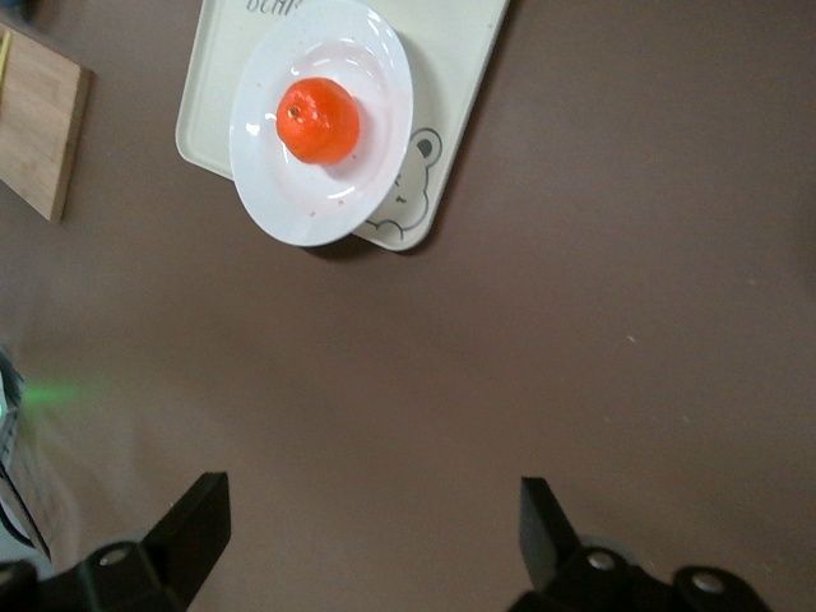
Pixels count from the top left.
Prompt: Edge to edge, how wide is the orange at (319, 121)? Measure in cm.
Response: I'd estimate 7 cm.

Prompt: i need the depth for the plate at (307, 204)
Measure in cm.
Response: Approximately 49 cm.

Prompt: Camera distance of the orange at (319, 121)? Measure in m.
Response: Roughly 0.43 m.

